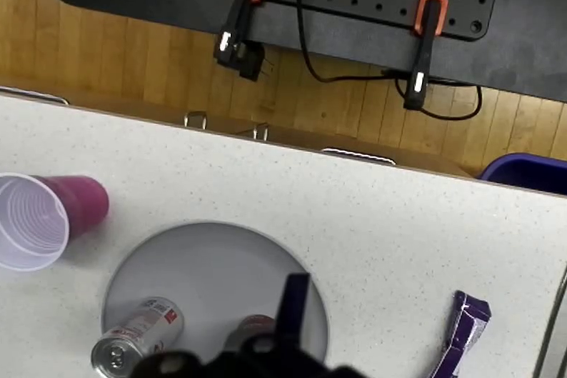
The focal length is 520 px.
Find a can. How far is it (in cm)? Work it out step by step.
Position in the image: (145, 334)
Edges: (97, 372), (177, 307)
Size in pixels = √((177 − 97)² + (372 − 307)²) = 103 px
Physical size ≈ 10.7 cm
Distance = focal length × physical size / size in pixels = 520 × 10.7 / 103 = 54.0 cm
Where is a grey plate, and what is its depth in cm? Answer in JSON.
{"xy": [211, 266], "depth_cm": 60.0}
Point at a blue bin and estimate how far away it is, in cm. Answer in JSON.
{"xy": [519, 169], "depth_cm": 96.7}
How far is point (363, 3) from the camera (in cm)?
53.4
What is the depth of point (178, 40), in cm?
137.8
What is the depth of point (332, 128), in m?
1.412
